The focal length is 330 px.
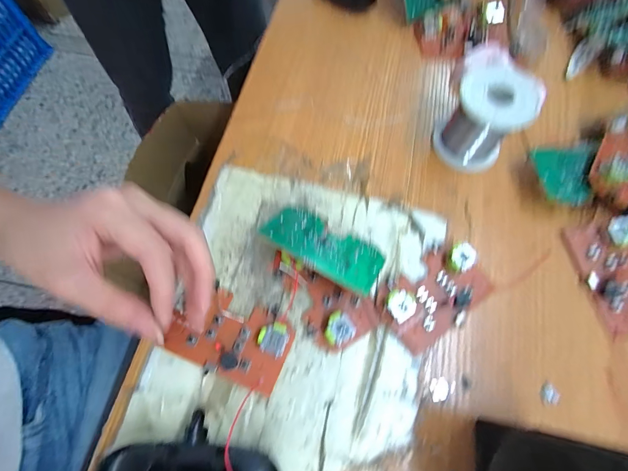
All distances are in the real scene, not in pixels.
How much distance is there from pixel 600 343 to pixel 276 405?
24.8cm

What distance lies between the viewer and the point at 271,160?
11.86 inches

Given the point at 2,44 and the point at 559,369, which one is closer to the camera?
the point at 559,369

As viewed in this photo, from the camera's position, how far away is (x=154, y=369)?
0.770ft

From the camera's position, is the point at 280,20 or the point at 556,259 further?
the point at 280,20

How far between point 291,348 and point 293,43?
0.307 m

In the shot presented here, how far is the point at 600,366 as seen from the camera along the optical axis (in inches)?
9.56

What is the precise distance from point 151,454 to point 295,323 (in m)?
0.120

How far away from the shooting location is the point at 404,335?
24.5 cm

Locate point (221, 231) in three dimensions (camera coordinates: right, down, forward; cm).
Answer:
(-7.7, -0.4, 27.4)

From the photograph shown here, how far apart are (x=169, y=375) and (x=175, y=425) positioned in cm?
3.3

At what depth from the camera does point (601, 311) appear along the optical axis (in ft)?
0.846

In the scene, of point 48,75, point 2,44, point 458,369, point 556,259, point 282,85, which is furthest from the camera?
point 48,75

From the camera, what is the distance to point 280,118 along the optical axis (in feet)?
1.029

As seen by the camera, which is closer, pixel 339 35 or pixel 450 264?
pixel 450 264

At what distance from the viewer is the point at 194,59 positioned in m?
1.333

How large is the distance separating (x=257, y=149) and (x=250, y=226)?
0.078m

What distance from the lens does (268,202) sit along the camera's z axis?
0.939ft

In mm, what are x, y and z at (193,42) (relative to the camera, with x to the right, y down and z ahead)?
(-519, -829, 1411)

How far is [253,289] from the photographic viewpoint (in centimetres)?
25.8

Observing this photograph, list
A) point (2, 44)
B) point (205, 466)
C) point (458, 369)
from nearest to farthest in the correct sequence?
point (205, 466), point (458, 369), point (2, 44)

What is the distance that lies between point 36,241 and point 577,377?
1.196 ft

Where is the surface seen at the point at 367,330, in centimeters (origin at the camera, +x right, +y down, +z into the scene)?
(4.0, 7.1, 24.5)
